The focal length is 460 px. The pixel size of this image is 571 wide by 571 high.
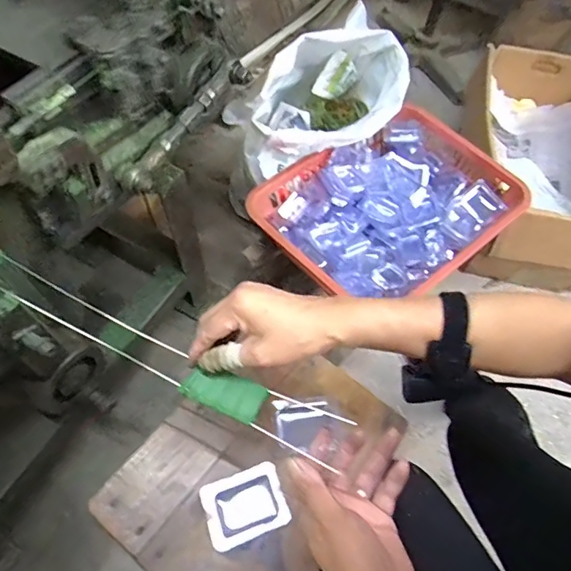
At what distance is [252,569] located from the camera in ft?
1.670

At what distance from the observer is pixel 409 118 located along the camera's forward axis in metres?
1.039

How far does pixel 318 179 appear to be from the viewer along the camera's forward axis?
99.2 cm

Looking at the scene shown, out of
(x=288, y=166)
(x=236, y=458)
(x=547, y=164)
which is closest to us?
(x=236, y=458)

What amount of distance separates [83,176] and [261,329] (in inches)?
14.63

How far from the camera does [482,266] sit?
122.8 centimetres

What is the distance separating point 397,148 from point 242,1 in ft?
2.737

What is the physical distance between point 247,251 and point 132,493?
0.595 m

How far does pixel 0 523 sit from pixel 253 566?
0.626 m

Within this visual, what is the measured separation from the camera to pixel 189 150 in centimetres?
145.4

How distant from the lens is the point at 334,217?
977 mm

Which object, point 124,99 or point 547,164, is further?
point 547,164

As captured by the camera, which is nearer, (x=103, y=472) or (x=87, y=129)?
(x=87, y=129)

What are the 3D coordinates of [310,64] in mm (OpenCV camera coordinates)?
(58, -514, 1048)

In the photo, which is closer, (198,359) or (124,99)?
(198,359)

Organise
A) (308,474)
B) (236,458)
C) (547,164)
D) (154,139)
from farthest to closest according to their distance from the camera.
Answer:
1. (547,164)
2. (154,139)
3. (236,458)
4. (308,474)

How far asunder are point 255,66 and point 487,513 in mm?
1509

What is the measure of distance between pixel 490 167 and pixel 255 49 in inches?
42.00

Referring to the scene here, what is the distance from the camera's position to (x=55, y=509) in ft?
2.983

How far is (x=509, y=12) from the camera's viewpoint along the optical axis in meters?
1.867

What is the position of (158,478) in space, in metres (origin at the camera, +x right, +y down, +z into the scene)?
(-0.150, 0.228, 0.552)

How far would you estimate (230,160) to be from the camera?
1.490 meters

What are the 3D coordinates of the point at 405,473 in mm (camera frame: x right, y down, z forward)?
(96, 150, 365)
